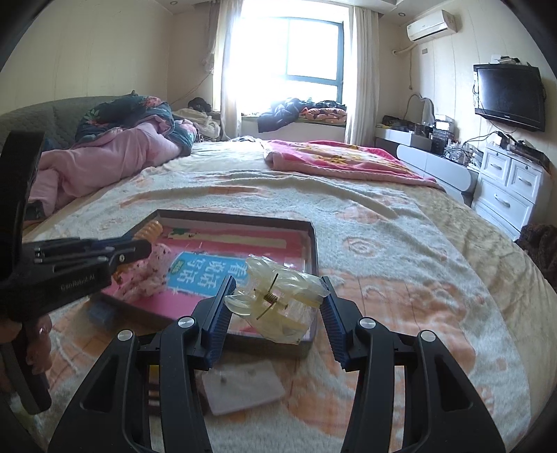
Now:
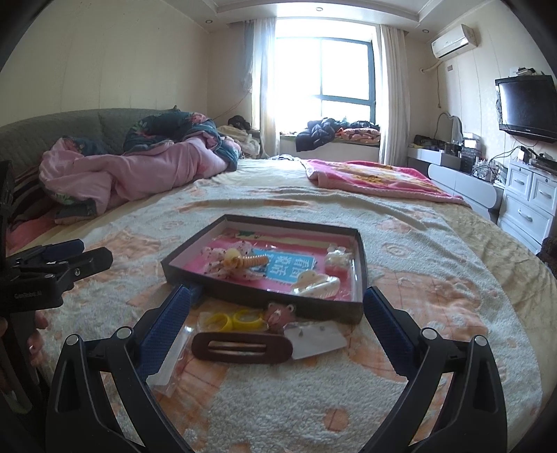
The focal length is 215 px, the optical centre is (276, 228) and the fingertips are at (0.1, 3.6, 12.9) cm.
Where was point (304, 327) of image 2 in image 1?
[225, 373]
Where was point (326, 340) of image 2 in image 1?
[256, 389]
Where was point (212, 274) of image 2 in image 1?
[126, 294]
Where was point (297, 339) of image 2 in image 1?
[217, 388]
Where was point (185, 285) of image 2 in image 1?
[99, 306]
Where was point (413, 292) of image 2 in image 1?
[381, 306]
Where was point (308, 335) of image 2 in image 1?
[231, 384]
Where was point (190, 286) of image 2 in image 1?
[105, 308]
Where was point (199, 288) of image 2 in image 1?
[113, 311]
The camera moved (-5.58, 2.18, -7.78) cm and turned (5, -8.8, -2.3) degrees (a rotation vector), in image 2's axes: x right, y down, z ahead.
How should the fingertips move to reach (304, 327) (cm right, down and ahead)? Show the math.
Match in image 1: (225, 373)
Lens distortion: too large to triangulate
Estimated depth ≈ 21.8 cm
Right of the camera ≈ 3.2 cm
Down from the camera ≈ 10.9 cm
From the fingertips = (right, down, depth) − fingertips = (3.2, 10.9, 21.8) − (0.1, 3.6, 12.9) = (3.1, 7.3, 8.9) cm
Between the fingers? no
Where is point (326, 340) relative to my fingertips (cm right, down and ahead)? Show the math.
Match in image 1: (256, 389)
Lens distortion: too large to triangulate
Estimated depth ≈ 20.6 cm
Right of the camera ≈ 5.4 cm
Down from the camera ≈ 12.1 cm
From the fingertips = (right, down, depth) − fingertips = (5.4, 12.1, 20.6) − (0.1, 3.6, 12.9) = (5.3, 8.5, 7.7) cm
Between the fingers? no
